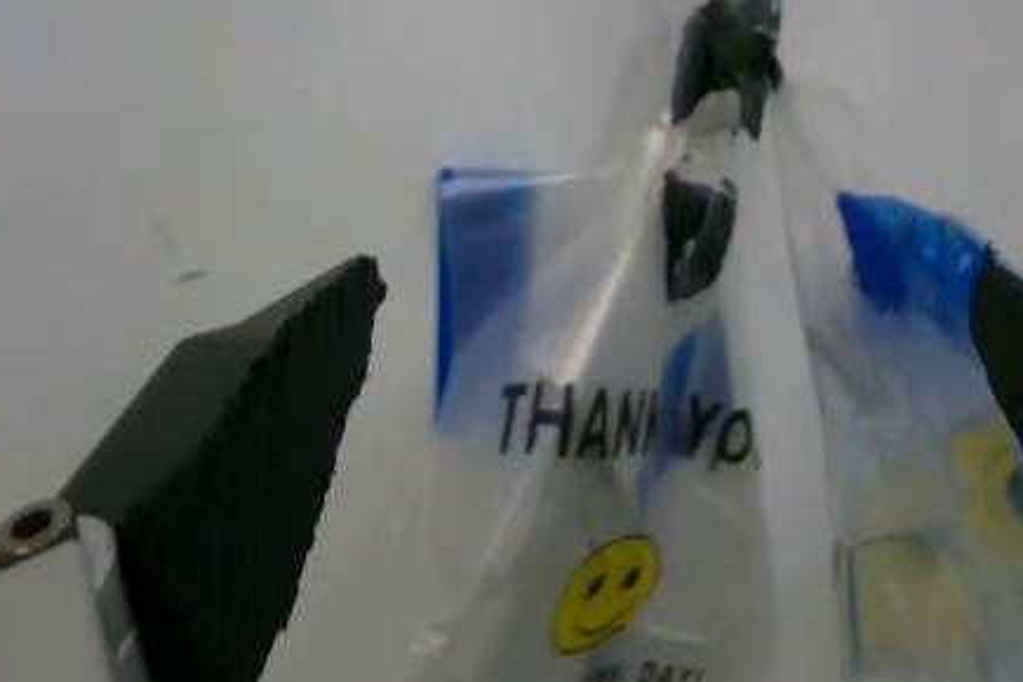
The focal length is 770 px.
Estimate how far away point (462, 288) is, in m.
0.430
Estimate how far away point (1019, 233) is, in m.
0.610
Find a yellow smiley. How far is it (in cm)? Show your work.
Position in the image: (607, 586)
Edge pixels: (554, 645), (655, 543)
Span in pixels = √((655 - 554)² + (645 - 543)²) = 144 px
Physical span ≈ 8.5 cm
Distance from the camera = focal length · physical span / span in pixels = 770 · 8.5 / 144 = 45.5 cm
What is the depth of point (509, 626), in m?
0.417
